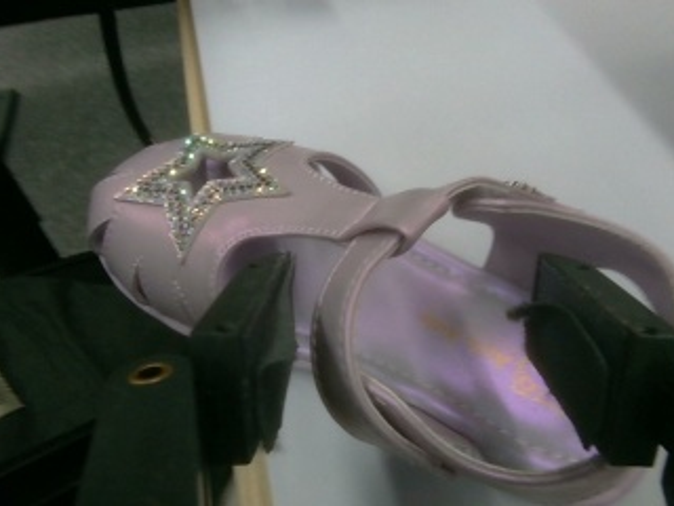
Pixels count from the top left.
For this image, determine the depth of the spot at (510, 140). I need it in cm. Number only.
19.3
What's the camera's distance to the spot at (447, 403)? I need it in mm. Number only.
130
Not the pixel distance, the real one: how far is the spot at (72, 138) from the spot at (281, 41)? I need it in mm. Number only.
1019
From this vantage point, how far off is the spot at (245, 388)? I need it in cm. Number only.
6.8
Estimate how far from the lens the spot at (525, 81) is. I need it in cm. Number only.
21.2
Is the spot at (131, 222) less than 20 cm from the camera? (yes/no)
yes
